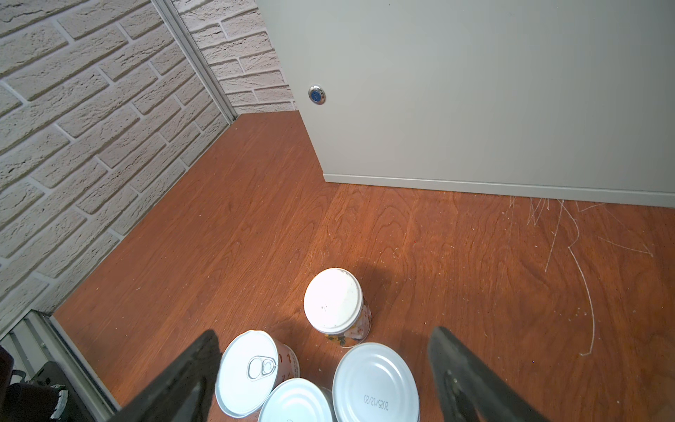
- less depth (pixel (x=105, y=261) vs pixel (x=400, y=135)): pixel (x=400, y=135)
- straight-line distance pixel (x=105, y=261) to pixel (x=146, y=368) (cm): 34.7
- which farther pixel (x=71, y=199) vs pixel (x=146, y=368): pixel (x=71, y=199)
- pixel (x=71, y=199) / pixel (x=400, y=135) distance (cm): 75.9
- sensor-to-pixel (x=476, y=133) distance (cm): 30.0
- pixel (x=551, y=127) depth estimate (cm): 26.4
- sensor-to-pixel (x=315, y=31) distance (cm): 28.5
